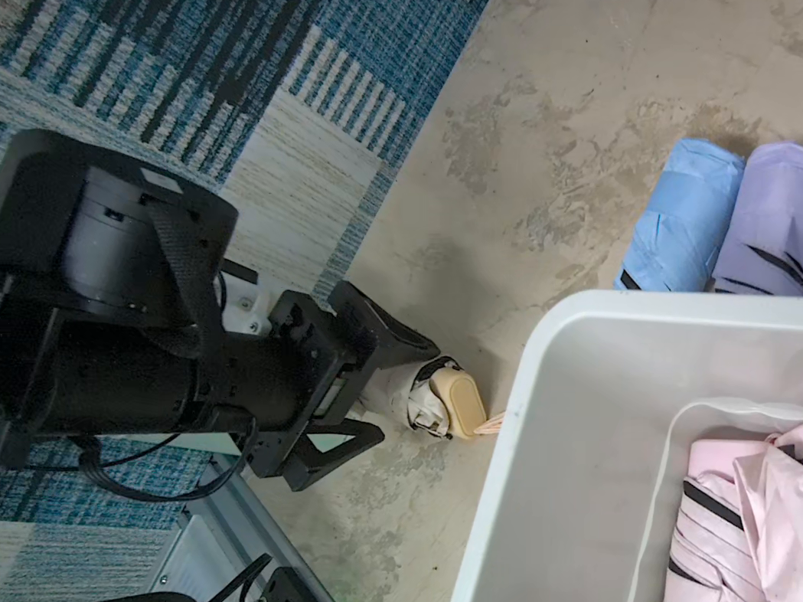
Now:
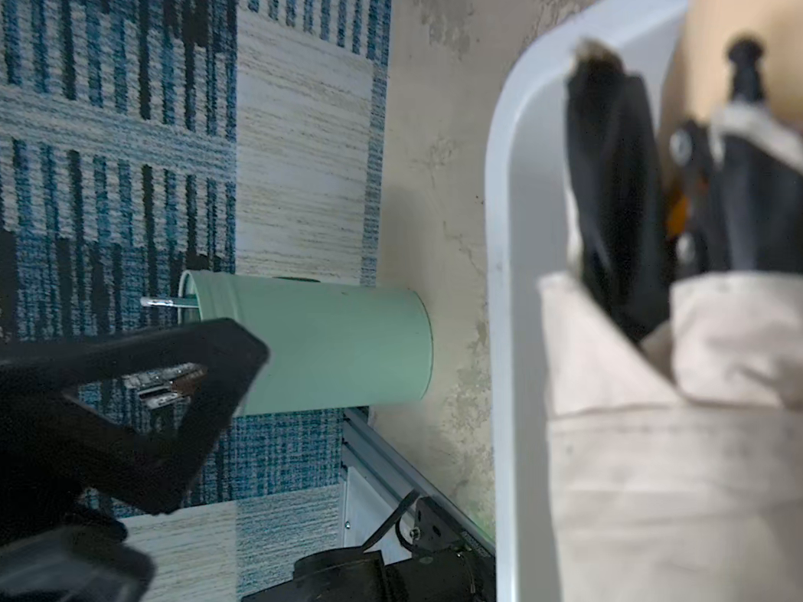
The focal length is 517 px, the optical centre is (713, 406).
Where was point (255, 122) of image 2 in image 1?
[250, 174]
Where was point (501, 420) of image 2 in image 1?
[482, 524]
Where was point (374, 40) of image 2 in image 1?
[390, 145]
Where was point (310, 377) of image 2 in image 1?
hidden
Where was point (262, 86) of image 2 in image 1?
[271, 149]
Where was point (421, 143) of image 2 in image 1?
[409, 244]
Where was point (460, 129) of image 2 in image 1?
[453, 248]
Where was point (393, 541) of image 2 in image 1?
out of view
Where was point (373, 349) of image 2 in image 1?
hidden
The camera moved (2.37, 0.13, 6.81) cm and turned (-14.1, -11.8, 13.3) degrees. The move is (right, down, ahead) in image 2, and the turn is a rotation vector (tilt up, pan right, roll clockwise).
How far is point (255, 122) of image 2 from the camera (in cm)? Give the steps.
Same point in image 1: (250, 174)
Lens distortion: small, but non-square pixels can throw off triangulation
Depth ≈ 50.3 cm
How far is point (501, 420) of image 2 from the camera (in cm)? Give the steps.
Same point in image 1: (482, 524)
Lens distortion: small, but non-square pixels can throw off triangulation
Depth ≈ 15.9 cm
